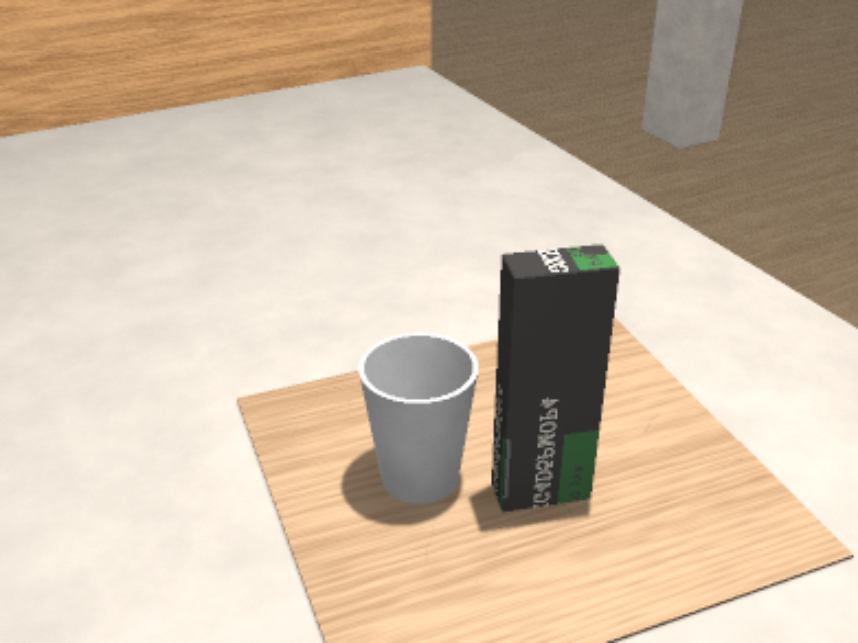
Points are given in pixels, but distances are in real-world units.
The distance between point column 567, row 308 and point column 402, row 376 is 131 millimeters.
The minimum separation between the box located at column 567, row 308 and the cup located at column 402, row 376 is 10 millimeters.
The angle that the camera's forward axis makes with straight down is 57 deg.
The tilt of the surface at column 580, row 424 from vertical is 0 deg.
